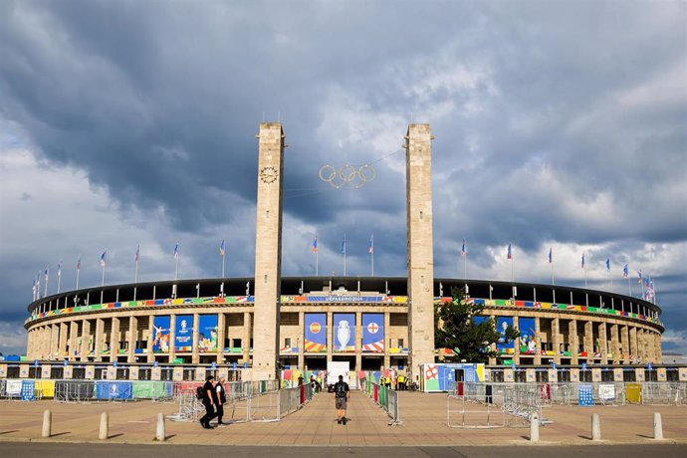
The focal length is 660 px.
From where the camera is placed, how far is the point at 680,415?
32125mm

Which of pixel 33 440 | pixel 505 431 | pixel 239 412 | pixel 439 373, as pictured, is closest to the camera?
pixel 33 440

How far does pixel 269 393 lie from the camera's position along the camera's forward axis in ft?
179

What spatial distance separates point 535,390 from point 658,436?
6.53 metres

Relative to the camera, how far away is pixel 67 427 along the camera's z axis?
24875 mm

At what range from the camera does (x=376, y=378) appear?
73750mm

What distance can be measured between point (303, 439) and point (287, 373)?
52.1m

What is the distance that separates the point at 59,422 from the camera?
26.9 meters

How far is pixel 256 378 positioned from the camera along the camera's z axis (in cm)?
6662

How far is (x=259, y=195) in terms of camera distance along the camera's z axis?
70.0 m

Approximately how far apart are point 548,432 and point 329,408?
16314mm

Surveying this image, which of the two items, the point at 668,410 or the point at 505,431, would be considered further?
the point at 668,410

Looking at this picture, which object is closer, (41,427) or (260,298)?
(41,427)

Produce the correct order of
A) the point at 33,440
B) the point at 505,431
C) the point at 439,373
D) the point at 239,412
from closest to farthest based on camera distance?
the point at 33,440 → the point at 505,431 → the point at 239,412 → the point at 439,373

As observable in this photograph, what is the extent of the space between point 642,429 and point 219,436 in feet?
52.0

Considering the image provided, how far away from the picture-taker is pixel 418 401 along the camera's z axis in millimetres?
44188

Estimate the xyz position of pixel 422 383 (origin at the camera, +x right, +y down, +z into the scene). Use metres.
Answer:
(7.30, 14.27, 60.97)

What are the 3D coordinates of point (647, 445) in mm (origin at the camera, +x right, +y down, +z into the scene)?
(9449, 6727, 20547)

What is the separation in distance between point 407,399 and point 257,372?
23775mm

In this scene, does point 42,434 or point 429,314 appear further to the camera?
point 429,314

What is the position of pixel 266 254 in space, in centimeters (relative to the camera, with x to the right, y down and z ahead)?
(-799, 263, 6850)

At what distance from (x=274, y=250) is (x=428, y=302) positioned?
16.8 meters

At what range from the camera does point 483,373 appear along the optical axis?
192 feet
